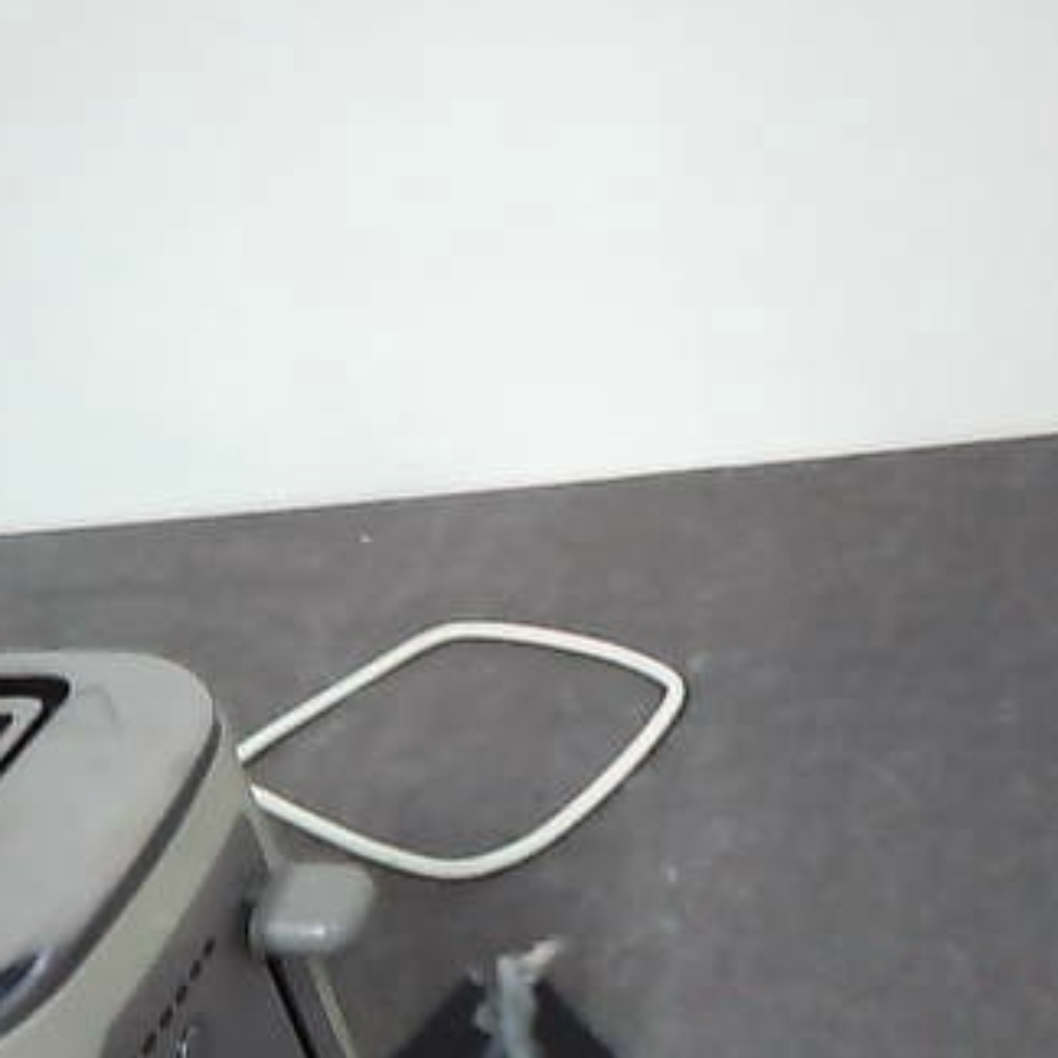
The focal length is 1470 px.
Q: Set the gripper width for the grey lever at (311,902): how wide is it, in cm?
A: 2.9 cm
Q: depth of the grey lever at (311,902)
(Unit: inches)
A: 14.3 in
